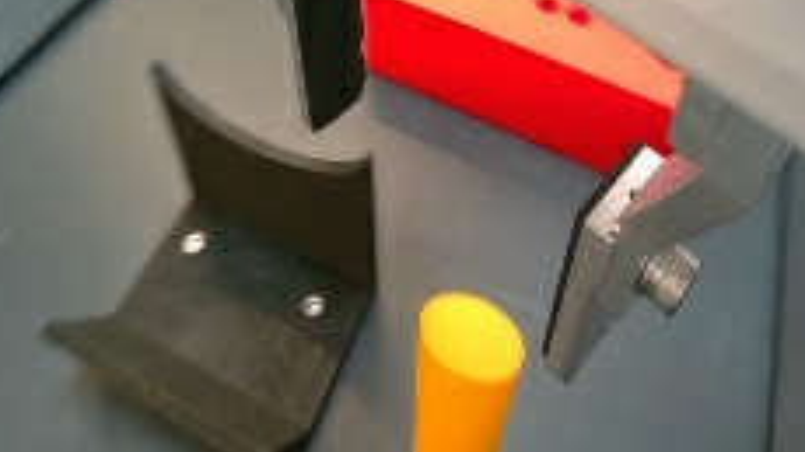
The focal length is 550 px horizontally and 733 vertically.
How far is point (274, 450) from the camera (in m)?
0.23
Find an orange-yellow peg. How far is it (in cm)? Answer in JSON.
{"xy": [470, 355], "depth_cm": 17.3}
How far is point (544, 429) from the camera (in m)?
0.27
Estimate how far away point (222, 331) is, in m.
0.28
